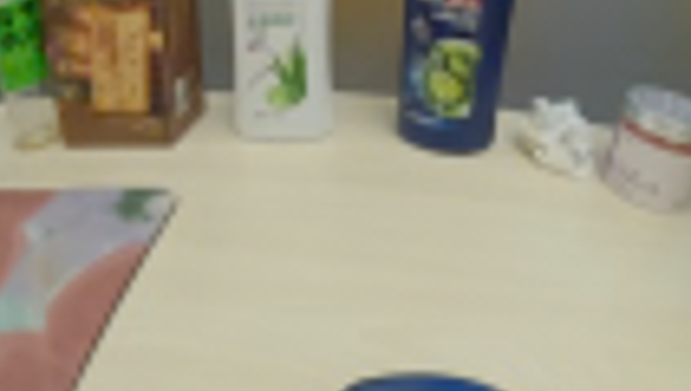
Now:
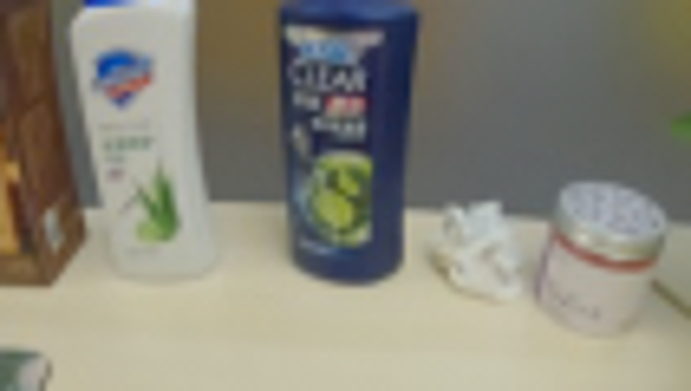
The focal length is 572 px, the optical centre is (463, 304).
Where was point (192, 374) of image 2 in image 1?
[314, 207]
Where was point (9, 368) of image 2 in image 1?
[135, 201]
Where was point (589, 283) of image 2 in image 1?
[651, 162]
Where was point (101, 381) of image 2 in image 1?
[229, 210]
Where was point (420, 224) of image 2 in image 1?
[509, 118]
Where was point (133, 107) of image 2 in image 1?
out of view
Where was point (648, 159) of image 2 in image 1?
out of view
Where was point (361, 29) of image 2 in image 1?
out of view
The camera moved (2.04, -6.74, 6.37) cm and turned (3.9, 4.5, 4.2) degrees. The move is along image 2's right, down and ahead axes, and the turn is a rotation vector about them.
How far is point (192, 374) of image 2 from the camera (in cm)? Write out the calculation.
In image 1: (314, 207)
Lens distortion: too large to triangulate
Estimated depth ≈ 28.1 cm
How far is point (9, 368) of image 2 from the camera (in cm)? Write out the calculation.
In image 1: (135, 201)
Lens distortion: too large to triangulate
Estimated depth ≈ 25.5 cm
